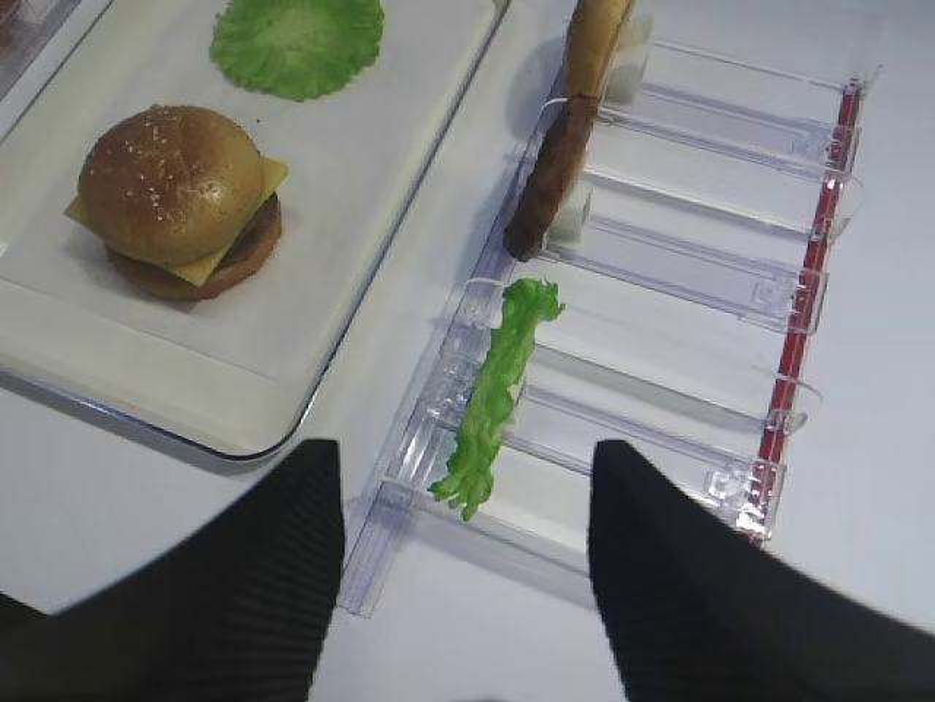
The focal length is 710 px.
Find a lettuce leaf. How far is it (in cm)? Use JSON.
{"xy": [500, 383], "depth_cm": 28.1}
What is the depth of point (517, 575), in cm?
34.2
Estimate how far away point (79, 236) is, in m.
0.429
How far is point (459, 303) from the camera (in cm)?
40.3
